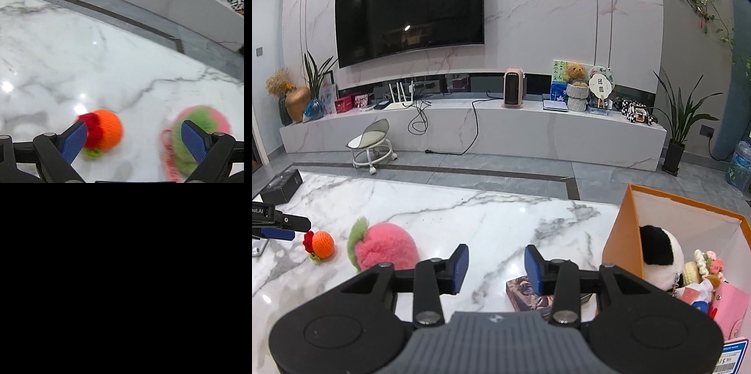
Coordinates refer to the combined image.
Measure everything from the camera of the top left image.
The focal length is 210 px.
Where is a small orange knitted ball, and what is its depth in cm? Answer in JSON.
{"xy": [106, 130], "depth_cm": 19.0}
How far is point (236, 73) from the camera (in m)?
1.42
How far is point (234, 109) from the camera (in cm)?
37.9
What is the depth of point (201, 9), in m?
1.37
